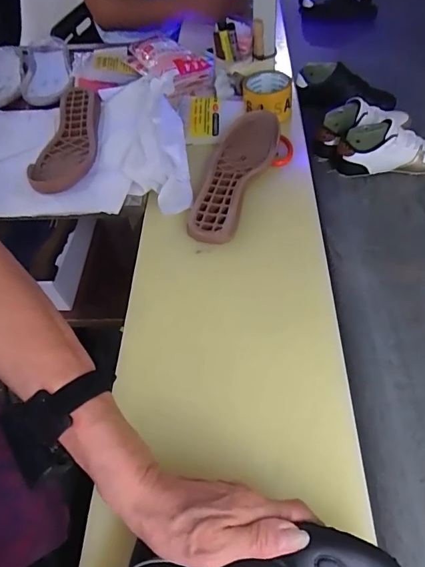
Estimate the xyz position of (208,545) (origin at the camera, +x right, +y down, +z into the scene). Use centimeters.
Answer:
(-0.3, 18.2, 28.1)

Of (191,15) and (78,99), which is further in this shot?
(191,15)

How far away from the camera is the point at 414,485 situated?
429 millimetres

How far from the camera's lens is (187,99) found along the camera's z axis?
2.574 ft

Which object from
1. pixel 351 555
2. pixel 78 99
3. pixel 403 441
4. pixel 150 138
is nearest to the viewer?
pixel 351 555

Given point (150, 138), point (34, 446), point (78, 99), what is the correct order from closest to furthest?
point (34, 446) < point (150, 138) < point (78, 99)

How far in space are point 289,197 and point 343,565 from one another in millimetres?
501

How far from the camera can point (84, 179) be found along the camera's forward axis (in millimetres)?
695

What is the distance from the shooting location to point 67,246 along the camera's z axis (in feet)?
2.91

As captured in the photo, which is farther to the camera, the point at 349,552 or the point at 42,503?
the point at 42,503

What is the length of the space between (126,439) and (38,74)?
84.2cm

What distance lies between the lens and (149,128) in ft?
2.18

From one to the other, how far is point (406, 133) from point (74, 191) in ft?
1.87

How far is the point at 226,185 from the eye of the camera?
2.131ft

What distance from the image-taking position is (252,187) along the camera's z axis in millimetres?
673

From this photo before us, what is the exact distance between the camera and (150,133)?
0.66 metres

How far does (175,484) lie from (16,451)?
135 millimetres

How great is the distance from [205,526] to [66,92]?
30.86 inches

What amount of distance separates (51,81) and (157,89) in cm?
35.3

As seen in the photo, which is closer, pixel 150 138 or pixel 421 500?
pixel 421 500

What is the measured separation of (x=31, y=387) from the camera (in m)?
0.32

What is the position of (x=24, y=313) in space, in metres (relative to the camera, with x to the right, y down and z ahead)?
(-0.141, 0.023, 0.319)

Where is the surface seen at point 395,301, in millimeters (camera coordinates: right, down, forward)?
(268, 27, 592)
